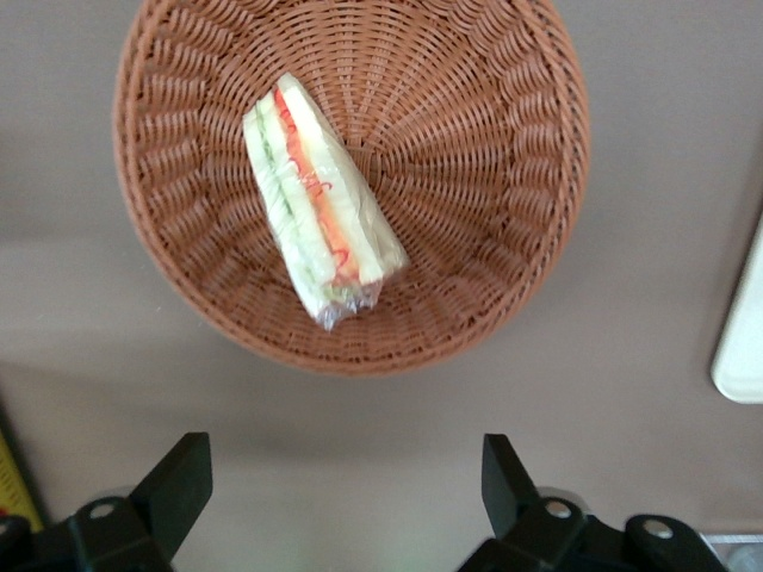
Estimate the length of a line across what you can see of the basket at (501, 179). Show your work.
True size ≈ 29.1 cm
Opposite edges: (123, 187), (583, 187)
Apparent size = 583 − 123 = 460 px
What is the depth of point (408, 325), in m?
0.36
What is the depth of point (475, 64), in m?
0.30
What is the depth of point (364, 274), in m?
0.24
